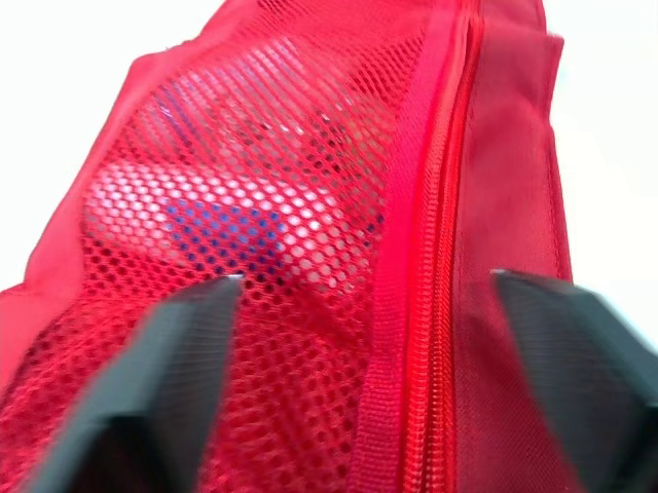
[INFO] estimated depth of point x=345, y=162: 12.5 cm
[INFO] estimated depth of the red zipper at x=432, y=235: 10.8 cm
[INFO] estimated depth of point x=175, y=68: 15.7 cm
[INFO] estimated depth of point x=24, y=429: 10.1 cm
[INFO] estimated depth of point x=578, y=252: 11.8 cm
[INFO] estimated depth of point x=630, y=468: 6.3 cm
